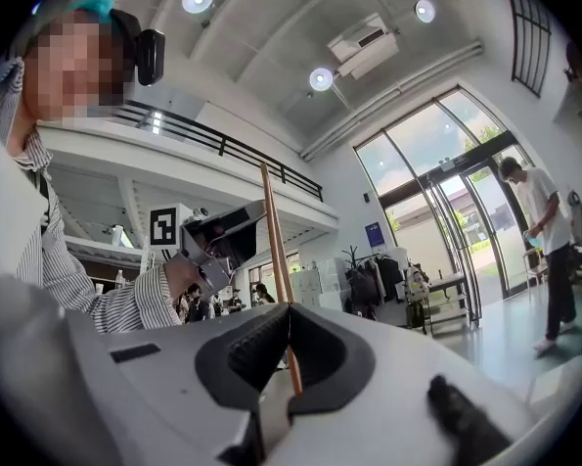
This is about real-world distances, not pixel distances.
distance between the point at (203, 178) and the point at (263, 241):
282 cm.
the point at (263, 241) depth value:
424 cm.
the point at (421, 191) camera range:
238 cm.
the point at (393, 220) observed depth:
280 cm.
the point at (324, 152) depth:
414 cm.
